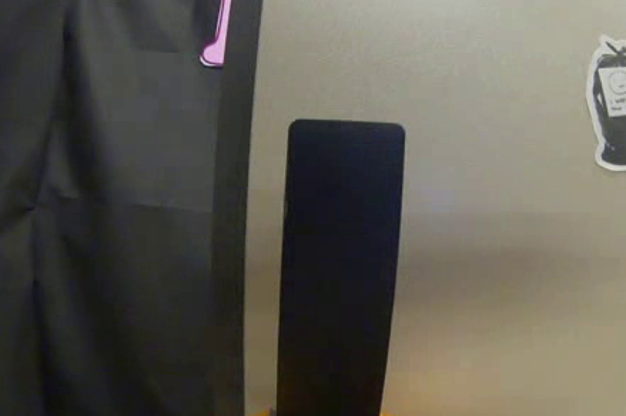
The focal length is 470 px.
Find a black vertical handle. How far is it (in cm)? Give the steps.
Pixel: (347, 156)
Edge pixels: (280, 316), (389, 321)
Apparent size = √((389 − 280)² + (321 − 316)²) = 109 px
True size ≈ 2.7 cm
Depth = focal length × true size ÷ apparent size = 470 × 2.7 ÷ 109 = 11.6 cm
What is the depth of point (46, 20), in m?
0.81
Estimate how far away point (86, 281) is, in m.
0.79
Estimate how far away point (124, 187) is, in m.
0.79
